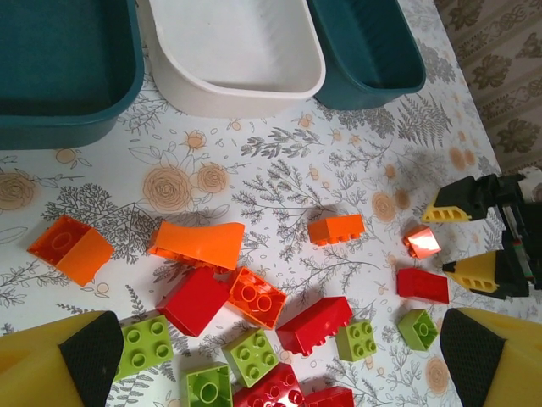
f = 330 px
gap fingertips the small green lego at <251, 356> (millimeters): 178
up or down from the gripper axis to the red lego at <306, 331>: down
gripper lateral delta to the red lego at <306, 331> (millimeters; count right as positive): +24
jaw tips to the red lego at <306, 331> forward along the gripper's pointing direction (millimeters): 129
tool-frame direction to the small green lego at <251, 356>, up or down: down
